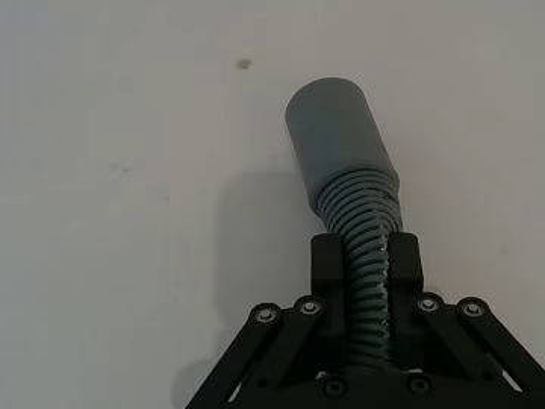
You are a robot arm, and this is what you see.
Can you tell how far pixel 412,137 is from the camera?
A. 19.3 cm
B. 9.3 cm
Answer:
A.
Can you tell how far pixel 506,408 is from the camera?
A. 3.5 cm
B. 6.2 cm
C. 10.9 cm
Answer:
C.
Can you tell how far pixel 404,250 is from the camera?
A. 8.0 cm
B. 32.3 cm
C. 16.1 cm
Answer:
C.
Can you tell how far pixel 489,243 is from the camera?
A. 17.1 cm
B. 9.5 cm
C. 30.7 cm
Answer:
A.
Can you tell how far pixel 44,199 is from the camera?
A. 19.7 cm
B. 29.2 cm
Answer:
A.
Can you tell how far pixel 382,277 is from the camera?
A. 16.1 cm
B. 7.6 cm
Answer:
A.
